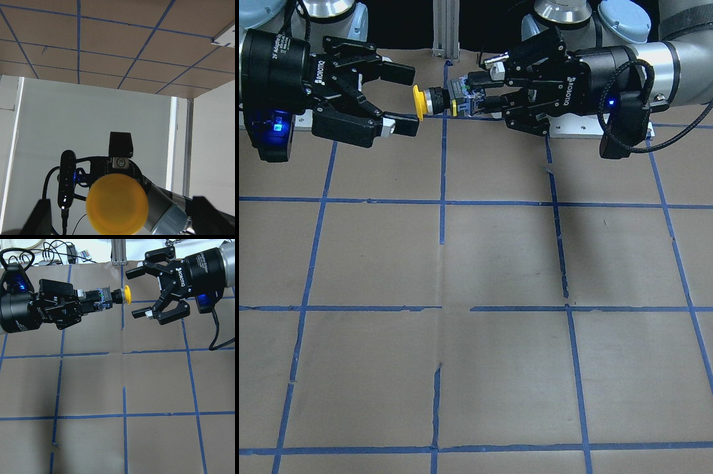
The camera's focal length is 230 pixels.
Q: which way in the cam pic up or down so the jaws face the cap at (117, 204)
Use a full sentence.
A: In the wrist camera frame, the gripper points at the cap at (117, 204) by going down.
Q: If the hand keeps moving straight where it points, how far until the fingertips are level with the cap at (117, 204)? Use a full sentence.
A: Moving straight along its axis, the tool tip reaches the level of the cap at (117, 204) after 30 millimeters.
